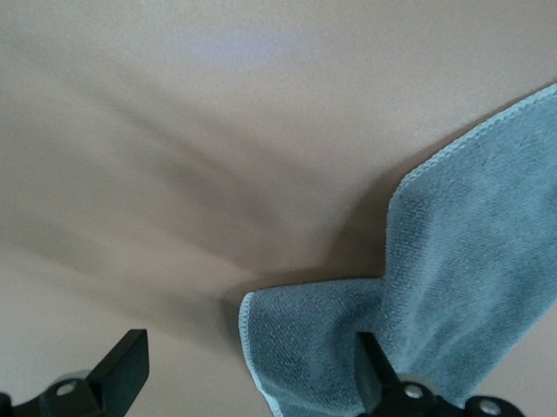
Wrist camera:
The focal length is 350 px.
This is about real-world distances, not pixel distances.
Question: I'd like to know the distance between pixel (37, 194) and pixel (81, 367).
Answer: Straight-line distance, pixel (37, 194) to pixel (81, 367): 11.3 cm.

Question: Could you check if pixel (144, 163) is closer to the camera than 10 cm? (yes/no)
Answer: no

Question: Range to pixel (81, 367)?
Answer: From where the picture was taken, pixel (81, 367) is about 21.5 cm away.

